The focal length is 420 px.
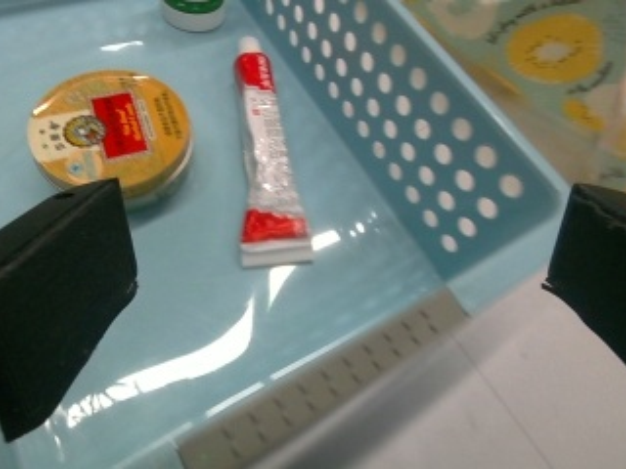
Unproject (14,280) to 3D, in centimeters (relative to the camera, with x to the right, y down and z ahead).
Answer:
(-3.9, 0.6, 5.5)

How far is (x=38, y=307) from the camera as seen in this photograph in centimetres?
6.0

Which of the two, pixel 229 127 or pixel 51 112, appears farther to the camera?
pixel 229 127

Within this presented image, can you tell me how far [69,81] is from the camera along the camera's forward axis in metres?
0.196

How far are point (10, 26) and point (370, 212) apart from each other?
231 mm

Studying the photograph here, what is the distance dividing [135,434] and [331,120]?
0.182m

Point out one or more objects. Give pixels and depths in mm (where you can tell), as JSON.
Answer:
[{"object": "round gold tin", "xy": [108, 133], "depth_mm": 189}, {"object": "blue basket", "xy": [486, 196], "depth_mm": 169}, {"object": "small green-capped bottle", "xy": [194, 10]}]

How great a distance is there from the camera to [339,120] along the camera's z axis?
0.236m

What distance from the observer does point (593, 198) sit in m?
0.073

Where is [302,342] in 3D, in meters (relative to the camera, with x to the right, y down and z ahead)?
(-0.005, 0.048, 0.187)

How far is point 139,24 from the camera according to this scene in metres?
0.258

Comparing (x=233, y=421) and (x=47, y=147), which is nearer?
(x=233, y=421)

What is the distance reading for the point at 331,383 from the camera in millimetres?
101

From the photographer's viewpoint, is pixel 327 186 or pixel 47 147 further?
pixel 327 186

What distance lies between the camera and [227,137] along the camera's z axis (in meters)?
0.230

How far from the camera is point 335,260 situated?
0.207 meters

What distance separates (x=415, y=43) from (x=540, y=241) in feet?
0.308

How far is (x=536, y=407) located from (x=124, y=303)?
18.9cm
